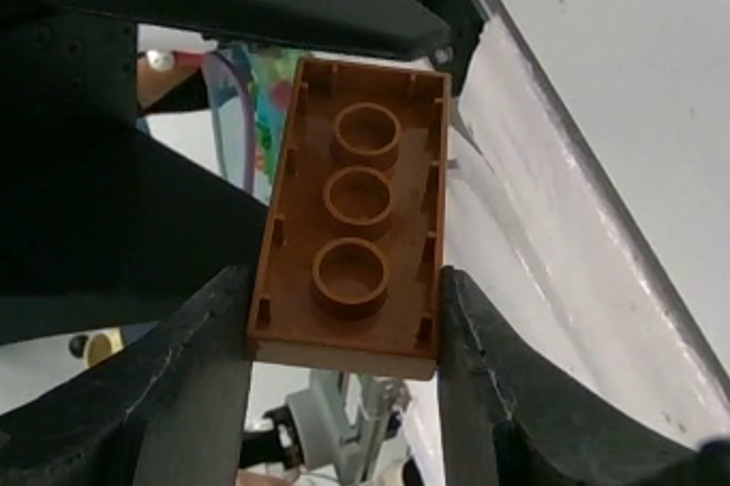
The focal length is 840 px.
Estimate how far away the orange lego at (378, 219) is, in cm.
15.3
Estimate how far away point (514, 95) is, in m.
0.477
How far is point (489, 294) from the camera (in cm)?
61.3
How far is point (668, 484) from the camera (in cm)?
3.7
